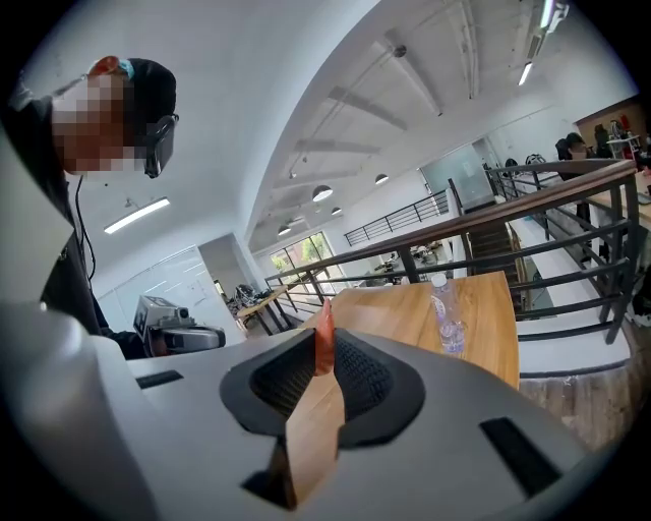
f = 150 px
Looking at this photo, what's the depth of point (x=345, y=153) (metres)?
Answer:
3.971 metres
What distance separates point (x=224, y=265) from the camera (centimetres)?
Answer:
474.3 centimetres
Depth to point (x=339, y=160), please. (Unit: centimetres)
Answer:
424.4 centimetres
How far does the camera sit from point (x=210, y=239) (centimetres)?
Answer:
264.3 centimetres
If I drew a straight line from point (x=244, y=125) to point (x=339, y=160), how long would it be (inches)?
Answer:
135.2 inches
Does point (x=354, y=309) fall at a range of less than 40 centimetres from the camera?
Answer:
No
